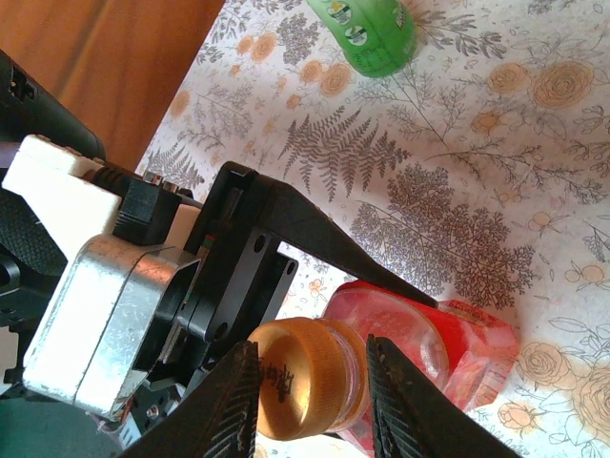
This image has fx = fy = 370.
What planar nudge makes the fingers point straight at the green bottle near [374, 31] in mm? Answer in a sentence. -> Depth aside, aligning with the green bottle near [374, 31] needs a move of 55 millimeters right and 83 millimeters up.
How far is the floral cloth near [462, 164] laterally from where the fingertips are in mm? Answer in a sentence. -> The lateral shift required before the jaws line up with the floral cloth near [462, 164] is 126 millimeters right.
How far away from the viewer does the green bottle near [374, 31] sit in mm? Answer in a sentence. -> Seen from the camera, the green bottle near [374, 31] lies at a depth of 316 millimeters.
Would the gripper still be short of the floral cloth near [462, 164] after advancing 600 millimeters in the direction it points? Yes or no? -> no
